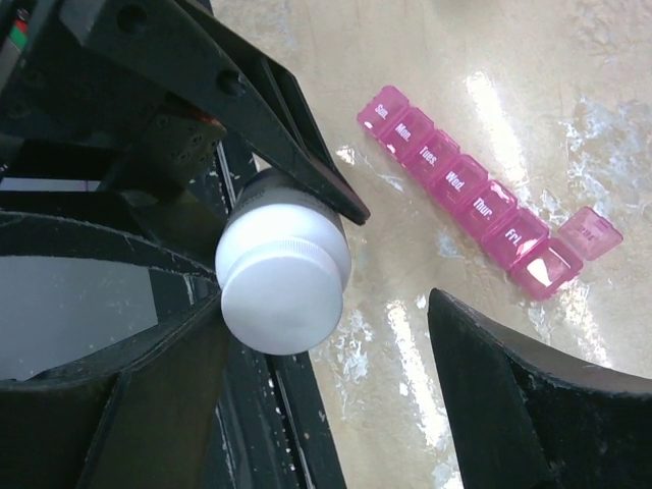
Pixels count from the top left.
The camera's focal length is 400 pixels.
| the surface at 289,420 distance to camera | 36 cm |
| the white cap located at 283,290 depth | 13 cm |
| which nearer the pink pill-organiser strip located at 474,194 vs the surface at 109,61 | The surface at 109,61 |
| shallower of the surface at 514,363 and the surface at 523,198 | The surface at 514,363 |
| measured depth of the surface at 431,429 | 30 cm |
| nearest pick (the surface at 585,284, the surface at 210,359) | The surface at 210,359 |
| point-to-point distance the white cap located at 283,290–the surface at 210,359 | 3 cm |
